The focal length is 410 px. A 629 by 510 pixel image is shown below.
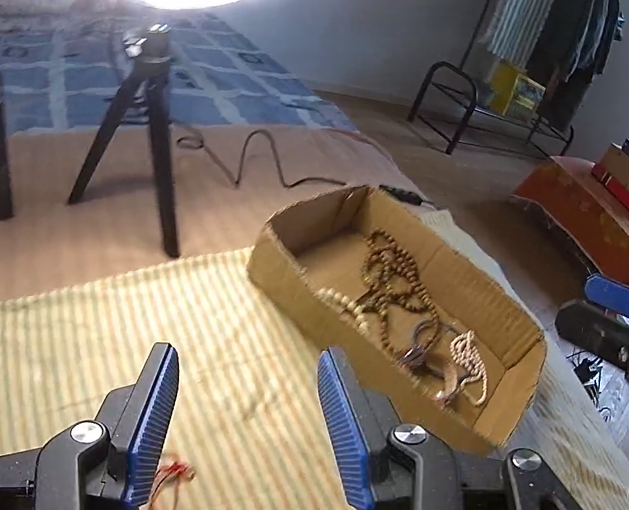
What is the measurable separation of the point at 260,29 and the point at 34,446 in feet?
5.818

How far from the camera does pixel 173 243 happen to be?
362 mm

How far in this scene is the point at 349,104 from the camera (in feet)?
6.335

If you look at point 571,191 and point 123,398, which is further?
point 571,191

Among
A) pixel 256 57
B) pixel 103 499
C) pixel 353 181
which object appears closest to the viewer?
pixel 103 499

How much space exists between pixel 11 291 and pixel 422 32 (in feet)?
7.471

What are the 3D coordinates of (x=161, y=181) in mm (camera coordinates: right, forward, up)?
(-132, 334, 65)

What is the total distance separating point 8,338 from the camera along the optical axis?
0.230 metres

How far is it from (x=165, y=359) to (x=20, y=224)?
31.7cm

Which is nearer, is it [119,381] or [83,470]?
[83,470]

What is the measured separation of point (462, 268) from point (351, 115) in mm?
1541

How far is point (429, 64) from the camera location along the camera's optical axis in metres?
2.145

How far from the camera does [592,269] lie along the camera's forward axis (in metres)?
1.476

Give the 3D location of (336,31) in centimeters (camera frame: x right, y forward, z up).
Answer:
(14.2, 175.2, 106.3)

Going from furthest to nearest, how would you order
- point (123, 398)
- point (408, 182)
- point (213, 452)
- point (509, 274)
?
point (509, 274) → point (408, 182) → point (213, 452) → point (123, 398)

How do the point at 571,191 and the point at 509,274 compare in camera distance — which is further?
the point at 571,191

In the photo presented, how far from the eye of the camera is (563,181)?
1479mm

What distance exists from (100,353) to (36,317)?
0.200 ft

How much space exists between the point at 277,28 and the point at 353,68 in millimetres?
503

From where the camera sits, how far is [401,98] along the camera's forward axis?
2.246 meters

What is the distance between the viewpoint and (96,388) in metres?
0.238

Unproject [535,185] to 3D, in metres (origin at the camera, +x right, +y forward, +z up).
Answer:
(0.980, 1.584, 0.294)

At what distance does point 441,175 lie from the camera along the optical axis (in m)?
1.639
